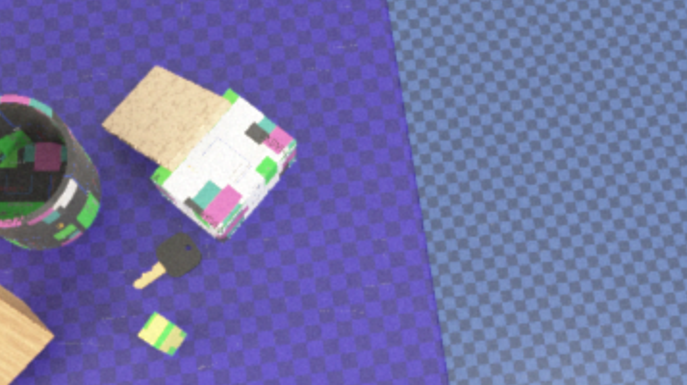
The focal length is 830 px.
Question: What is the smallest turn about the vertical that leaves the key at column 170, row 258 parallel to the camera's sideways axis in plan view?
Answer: 37°.

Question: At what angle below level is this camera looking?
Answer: 75°.

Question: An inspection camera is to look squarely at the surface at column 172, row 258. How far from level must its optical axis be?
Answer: 90°.

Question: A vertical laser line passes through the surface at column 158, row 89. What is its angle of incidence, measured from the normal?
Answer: 35°.

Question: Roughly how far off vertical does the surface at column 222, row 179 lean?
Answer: 90°.

